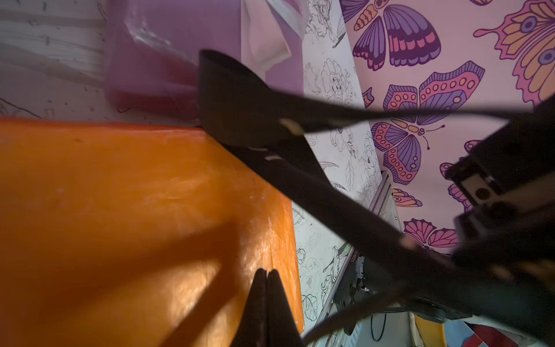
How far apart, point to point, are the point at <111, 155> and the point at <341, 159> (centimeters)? ~37.0 cm
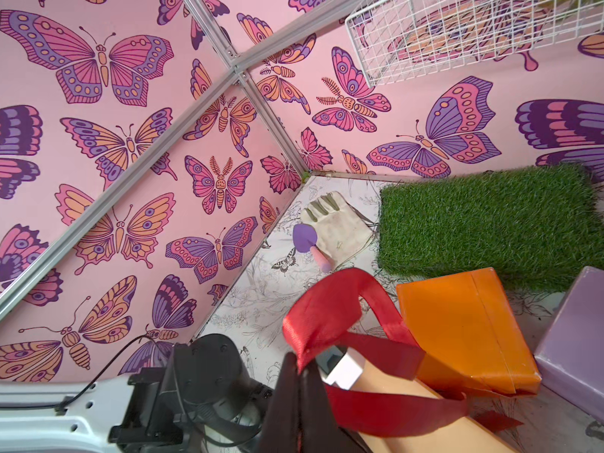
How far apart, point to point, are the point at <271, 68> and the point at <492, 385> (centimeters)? ~75.6 cm
